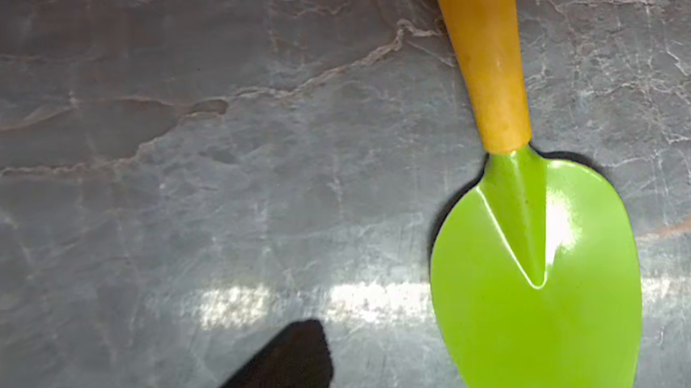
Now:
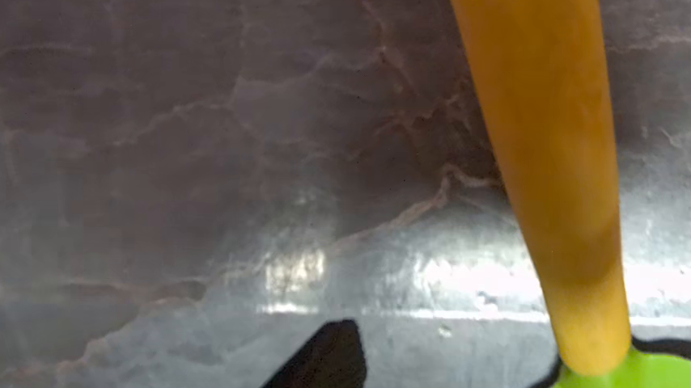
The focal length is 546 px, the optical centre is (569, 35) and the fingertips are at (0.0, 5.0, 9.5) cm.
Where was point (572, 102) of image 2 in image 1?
out of view
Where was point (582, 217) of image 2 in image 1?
[493, 25]
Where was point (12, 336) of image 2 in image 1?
[83, 138]
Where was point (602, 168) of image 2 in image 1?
out of view
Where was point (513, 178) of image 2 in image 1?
out of view
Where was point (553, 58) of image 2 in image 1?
out of view
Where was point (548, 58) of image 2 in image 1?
out of view
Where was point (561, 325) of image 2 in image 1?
[482, 115]
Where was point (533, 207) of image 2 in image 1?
[459, 17]
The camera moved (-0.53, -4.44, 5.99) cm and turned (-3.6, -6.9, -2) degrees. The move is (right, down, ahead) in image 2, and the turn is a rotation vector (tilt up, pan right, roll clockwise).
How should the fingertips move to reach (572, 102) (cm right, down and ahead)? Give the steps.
In image 1: out of view, so can't triangulate
Depth ≈ 9.1 cm
Right of the camera = (x - centre x) * depth / focal length = (572 - 569) * 9.1 / 546 = 0.0 cm
Down from the camera = (y - centre y) * depth / focal length = (102 - 35) * 9.1 / 546 = 1.1 cm
From the fingertips = (right, down, depth) - fingertips = (0.0, 1.1, 9.1) - (0.0, 5.0, 9.5) = (0.0, -3.9, -0.4) cm
If I closed now, would that point be between the fingertips? no
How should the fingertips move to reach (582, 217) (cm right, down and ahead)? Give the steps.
In image 1: (493, 25)
Lens distortion: small
Without the rotation = (493, 25) rotated by (3.6, 6.9, 2) degrees = (560, -11)
Shift in y = -11 - 217 = -228 px
Pixels from centre = -11 - 35 = -46 px
Depth = (focal length * move down - pixels from centre * move ahead) / shift = (546 * (-4.44) - (-46) * 5.99) / (-228) = (-2424.24 - (-275.54)) / (-228) = -2148.7 / (-228) = 9.4 cm
Right of the camera ≈ 0.2 cm
Down from the camera ≈ 2.9 cm
From the fingertips = (right, down, depth) - fingertips = (0.2, 2.9, 9.4) - (0.0, 5.0, 9.5) = (0.2, -2.1, -0.1) cm
If I closed now, would that point be between the fingertips? no
